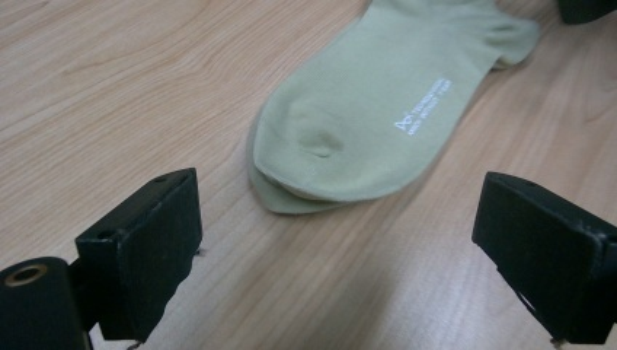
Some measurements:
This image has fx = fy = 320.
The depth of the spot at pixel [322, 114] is 16.3 centimeters.
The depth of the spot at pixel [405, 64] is 17.6 centimeters.
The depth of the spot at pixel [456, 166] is 15.3 centimeters.
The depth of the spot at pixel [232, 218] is 13.5 centimeters.
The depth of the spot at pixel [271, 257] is 12.8 centimeters.
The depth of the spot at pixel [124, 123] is 15.3 centimeters.
